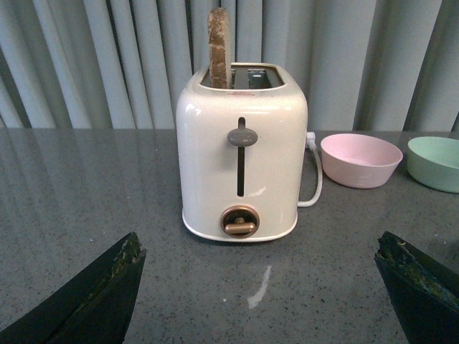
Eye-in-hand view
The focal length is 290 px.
left or right of the gripper, the bread slice near 219,46? Left
From the tips of the fingers, how far forward along the approach axis is the bread slice near 219,46? 0.256 m
gripper cam: up or down to line up with the bread slice near 219,46? Up
